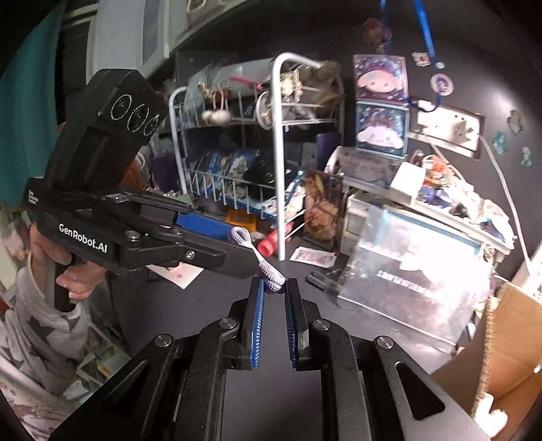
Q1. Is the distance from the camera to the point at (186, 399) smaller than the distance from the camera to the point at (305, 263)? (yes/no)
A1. yes

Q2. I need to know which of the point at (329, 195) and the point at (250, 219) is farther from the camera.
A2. the point at (250, 219)

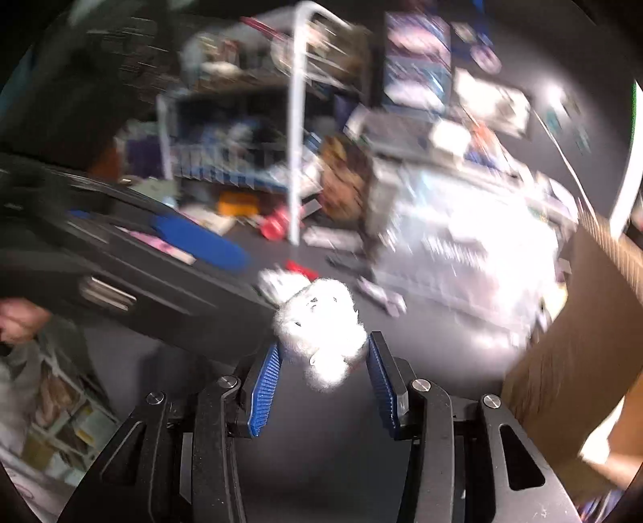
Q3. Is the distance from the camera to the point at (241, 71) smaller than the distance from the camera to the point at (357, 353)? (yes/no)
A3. no

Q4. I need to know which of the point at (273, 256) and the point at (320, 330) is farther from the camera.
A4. the point at (273, 256)

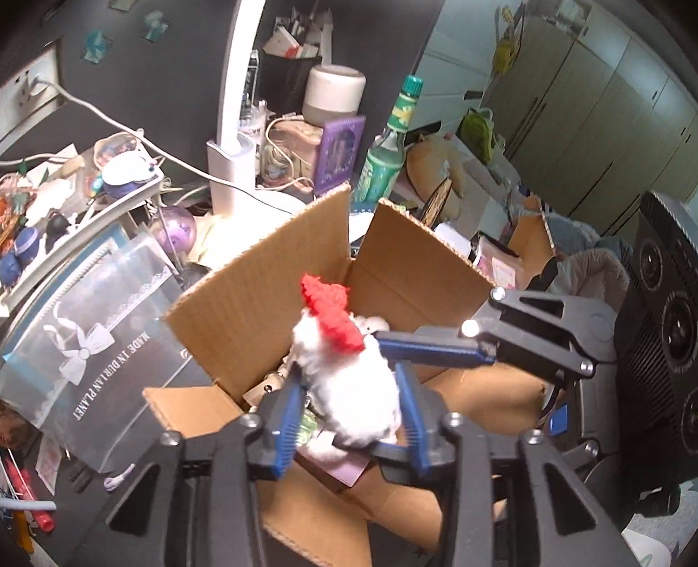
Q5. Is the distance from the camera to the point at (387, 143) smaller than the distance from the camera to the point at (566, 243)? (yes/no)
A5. yes

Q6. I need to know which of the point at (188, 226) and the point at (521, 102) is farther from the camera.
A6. the point at (521, 102)

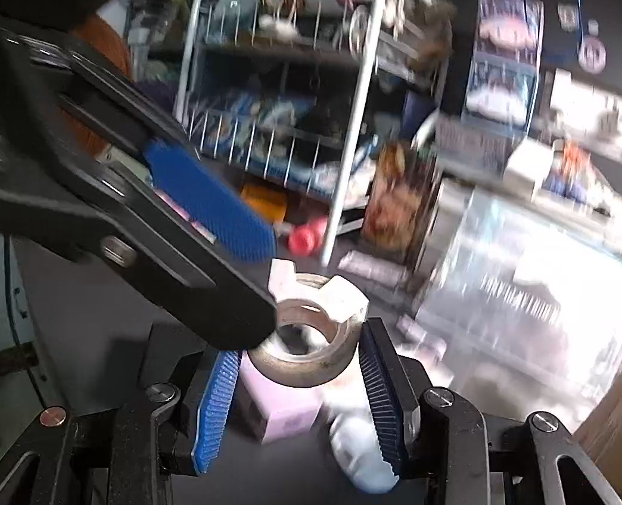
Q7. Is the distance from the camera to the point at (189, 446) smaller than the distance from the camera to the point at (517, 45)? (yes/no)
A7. yes

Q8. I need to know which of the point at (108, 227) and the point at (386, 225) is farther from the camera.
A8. the point at (386, 225)

